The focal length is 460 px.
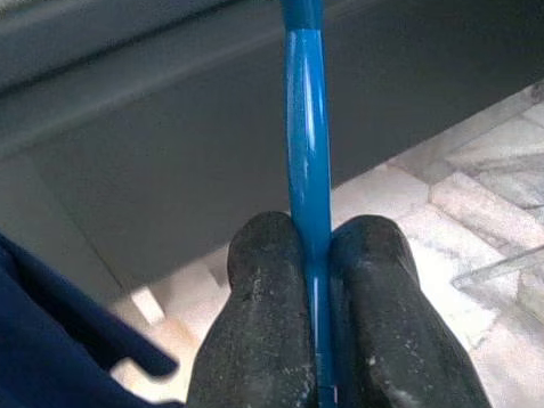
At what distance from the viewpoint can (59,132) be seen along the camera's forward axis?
0.554 m

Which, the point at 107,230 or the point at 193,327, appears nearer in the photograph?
the point at 107,230

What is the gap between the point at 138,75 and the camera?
1.895ft

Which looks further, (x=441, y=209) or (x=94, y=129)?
(x=441, y=209)

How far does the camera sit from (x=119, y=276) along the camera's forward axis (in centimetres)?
70.5

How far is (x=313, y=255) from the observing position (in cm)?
9.8

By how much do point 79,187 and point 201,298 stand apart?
43.8 cm

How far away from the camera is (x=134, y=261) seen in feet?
2.294

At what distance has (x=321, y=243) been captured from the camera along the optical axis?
3.87 inches

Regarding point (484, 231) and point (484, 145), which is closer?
point (484, 231)

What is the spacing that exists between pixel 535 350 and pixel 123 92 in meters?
0.761

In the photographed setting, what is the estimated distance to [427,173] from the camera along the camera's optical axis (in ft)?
3.615

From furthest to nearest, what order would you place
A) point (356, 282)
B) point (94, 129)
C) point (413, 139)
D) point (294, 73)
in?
1. point (413, 139)
2. point (94, 129)
3. point (294, 73)
4. point (356, 282)

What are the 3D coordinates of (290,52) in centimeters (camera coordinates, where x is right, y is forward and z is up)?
(0.4, 10.3, 3.3)

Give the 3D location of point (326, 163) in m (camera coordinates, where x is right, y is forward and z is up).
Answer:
(0.012, 0.099, 0.009)

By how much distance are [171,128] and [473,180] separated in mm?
746

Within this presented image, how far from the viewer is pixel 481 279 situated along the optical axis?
0.819 m

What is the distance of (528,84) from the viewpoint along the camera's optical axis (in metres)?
0.920

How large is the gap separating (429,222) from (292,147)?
3.151 feet

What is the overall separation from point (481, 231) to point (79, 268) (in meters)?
0.772

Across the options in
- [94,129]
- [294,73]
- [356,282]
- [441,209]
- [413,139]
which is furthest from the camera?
[441,209]

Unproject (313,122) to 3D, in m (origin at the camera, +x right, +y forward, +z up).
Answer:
(0.009, 0.098, 0.017)

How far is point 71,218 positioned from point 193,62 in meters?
0.259
